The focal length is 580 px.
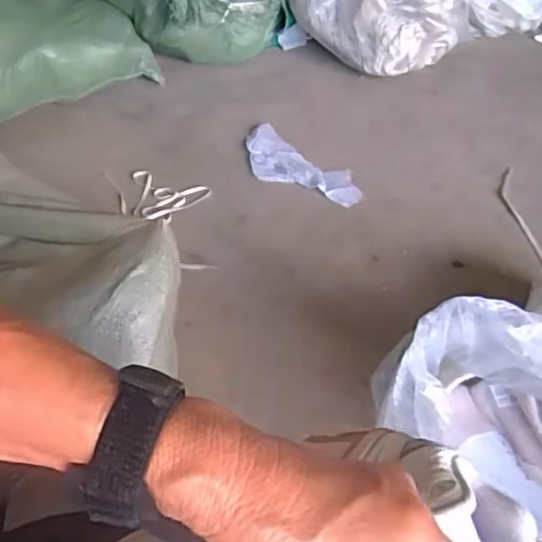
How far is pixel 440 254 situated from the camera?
1.006 m

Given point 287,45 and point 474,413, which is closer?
point 474,413

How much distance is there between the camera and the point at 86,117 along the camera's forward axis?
1.320m

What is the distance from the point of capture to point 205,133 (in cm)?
128.1

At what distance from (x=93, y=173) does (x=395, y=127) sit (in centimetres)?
65.5

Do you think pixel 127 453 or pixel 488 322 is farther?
pixel 488 322

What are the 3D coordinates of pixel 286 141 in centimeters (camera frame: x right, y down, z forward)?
(3.2, -29.2, 126.1)

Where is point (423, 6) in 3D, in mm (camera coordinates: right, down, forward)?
(370, -644, 1348)

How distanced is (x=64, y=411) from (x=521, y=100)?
134.7 centimetres

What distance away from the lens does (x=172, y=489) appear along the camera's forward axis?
0.736 feet

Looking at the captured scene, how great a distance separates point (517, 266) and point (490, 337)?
377 mm

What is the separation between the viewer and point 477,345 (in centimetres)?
65.4

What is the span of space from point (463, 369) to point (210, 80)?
1041 mm

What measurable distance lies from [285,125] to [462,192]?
0.421 metres

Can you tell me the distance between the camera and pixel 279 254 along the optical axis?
1000 millimetres

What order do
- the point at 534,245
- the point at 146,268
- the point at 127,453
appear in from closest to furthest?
the point at 127,453
the point at 146,268
the point at 534,245

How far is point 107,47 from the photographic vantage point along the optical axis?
127.8cm

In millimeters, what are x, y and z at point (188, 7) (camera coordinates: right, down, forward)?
(-199, -634, 1287)

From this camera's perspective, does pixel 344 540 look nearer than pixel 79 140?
Yes

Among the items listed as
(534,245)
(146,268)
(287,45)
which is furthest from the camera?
(287,45)

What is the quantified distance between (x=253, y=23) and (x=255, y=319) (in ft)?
2.828

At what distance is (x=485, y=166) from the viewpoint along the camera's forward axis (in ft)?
3.791

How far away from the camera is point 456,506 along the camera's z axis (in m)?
0.308
